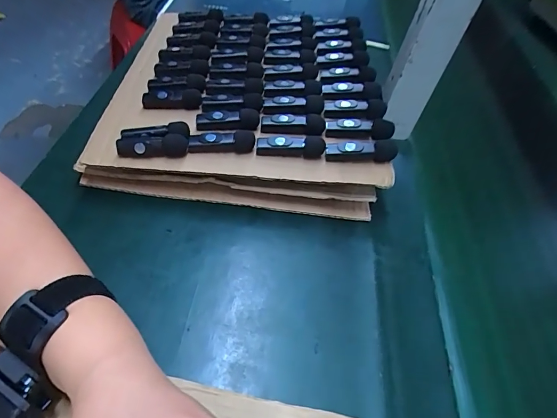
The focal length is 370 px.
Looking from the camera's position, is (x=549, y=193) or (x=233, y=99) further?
(x=549, y=193)

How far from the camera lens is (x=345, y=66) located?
0.448 meters

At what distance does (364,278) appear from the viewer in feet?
1.080

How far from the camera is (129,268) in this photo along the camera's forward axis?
0.312 metres

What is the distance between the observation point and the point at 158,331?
0.280m

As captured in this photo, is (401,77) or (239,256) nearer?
(239,256)

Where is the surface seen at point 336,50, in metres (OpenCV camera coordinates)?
(0.072, -0.199, 0.474)

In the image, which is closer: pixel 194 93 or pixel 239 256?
pixel 239 256

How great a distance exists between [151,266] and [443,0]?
1.130 feet

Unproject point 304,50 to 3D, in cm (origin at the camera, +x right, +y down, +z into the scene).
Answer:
(3.1, -20.0, 47.0)

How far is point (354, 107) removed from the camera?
1.295ft

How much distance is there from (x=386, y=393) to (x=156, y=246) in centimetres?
22.1

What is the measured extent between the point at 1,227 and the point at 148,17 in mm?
1001

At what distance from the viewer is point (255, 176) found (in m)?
0.339

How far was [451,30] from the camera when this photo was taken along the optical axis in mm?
353

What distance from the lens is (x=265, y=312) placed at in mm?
301

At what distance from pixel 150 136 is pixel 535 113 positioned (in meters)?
0.803

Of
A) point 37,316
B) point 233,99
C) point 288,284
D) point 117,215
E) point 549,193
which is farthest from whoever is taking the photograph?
point 549,193

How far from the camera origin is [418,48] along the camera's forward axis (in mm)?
372

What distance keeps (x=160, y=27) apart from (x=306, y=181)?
337mm

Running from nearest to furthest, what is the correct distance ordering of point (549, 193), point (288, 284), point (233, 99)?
point (288, 284) → point (233, 99) → point (549, 193)

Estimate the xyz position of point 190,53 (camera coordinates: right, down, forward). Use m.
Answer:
(-0.109, -0.192, 0.447)

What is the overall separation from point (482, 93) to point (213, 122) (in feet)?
2.333
